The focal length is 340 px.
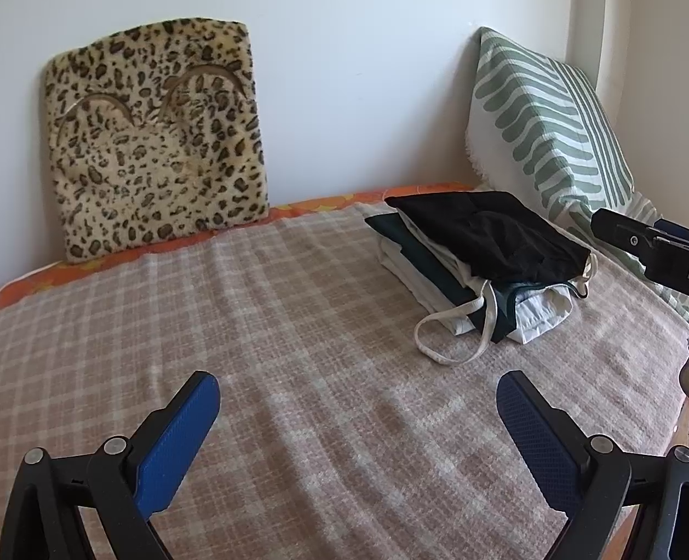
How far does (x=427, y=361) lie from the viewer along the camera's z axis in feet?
0.94

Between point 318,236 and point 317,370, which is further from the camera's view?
point 318,236

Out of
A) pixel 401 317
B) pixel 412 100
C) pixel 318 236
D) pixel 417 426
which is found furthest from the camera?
pixel 412 100

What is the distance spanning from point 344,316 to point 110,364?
241mm

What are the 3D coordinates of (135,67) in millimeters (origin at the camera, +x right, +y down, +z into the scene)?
(-300, -297, 339)

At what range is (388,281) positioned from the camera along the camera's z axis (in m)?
0.38

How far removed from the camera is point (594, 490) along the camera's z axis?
46 mm

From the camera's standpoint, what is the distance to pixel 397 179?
2.350ft

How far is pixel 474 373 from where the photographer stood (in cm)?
27.4

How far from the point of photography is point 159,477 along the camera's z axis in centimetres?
6.3

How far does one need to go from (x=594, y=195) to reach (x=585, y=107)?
0.968 feet

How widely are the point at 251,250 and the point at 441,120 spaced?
53.3cm

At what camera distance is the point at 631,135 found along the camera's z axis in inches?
33.87

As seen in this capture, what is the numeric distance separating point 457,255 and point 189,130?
1.296 feet

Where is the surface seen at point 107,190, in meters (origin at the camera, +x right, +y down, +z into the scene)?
(-0.345, -0.127, 0.391)

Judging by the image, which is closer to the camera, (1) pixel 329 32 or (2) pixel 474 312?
(2) pixel 474 312

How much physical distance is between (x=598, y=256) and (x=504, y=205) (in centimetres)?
22.2

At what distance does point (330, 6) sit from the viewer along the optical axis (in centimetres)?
43.8

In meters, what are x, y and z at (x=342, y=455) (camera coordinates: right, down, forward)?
(-0.003, 0.123, 0.216)

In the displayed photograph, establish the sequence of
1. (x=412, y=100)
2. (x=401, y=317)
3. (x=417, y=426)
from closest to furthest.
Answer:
(x=417, y=426) → (x=401, y=317) → (x=412, y=100)

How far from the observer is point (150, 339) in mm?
293

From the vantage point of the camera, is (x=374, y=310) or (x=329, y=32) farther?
(x=329, y=32)

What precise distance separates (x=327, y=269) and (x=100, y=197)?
1.158 ft
